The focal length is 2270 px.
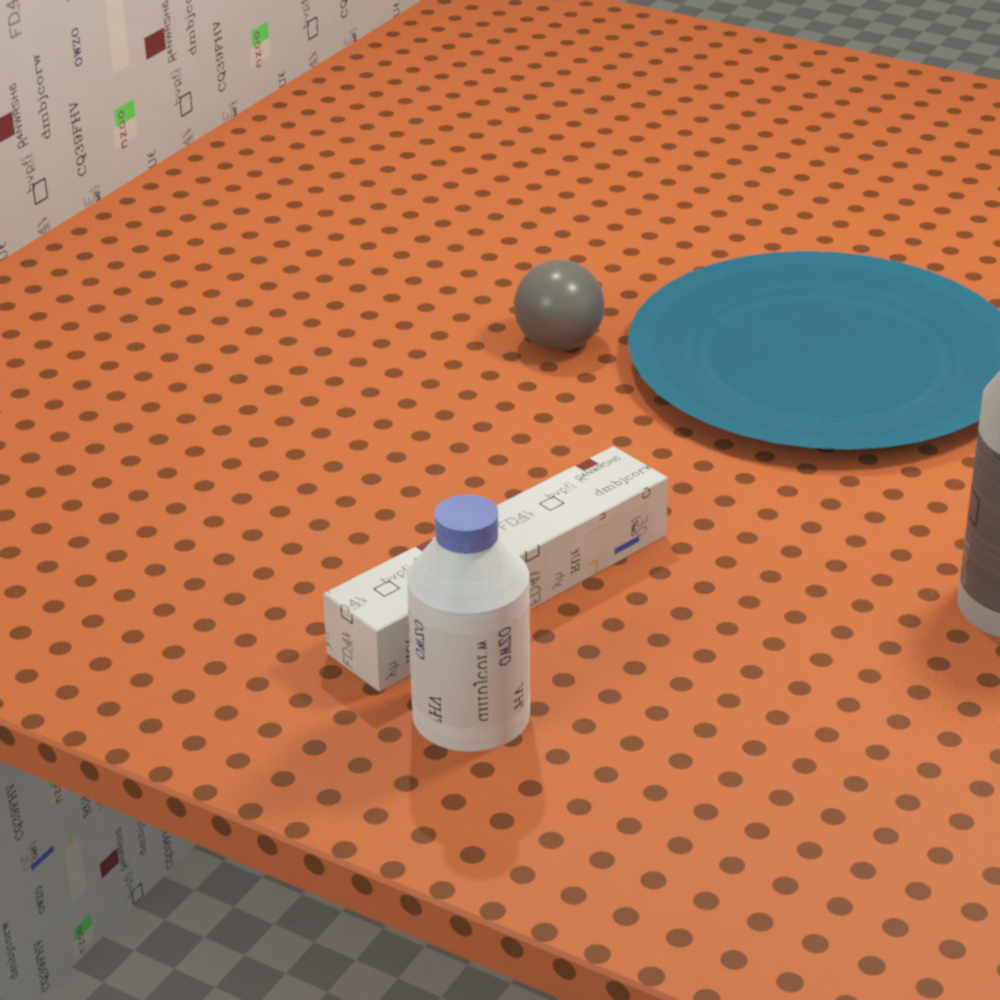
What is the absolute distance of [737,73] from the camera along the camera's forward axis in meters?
1.778

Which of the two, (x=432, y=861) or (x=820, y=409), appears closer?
(x=432, y=861)

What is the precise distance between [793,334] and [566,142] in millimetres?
324

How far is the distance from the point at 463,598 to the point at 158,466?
32.5cm

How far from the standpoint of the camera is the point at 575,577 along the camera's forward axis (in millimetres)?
1216

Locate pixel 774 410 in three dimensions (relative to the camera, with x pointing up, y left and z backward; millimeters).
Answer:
(53, -164, -1354)

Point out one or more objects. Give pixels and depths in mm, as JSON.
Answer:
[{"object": "plate", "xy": [819, 349], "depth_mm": 1416}, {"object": "box", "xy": [538, 527], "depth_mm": 1196}]

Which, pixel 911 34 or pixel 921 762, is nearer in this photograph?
pixel 921 762

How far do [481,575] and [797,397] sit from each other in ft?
1.224

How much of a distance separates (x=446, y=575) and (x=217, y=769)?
15.1 centimetres

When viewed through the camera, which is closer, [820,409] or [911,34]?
[820,409]

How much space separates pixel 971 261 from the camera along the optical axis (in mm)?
1517

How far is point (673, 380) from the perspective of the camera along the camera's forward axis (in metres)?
1.371

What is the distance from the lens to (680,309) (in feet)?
4.739

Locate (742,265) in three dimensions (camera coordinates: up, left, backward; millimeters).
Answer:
(154, -159, -1488)

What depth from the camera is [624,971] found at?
985 mm

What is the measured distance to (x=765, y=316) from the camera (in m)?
1.451

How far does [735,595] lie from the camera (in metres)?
1.210
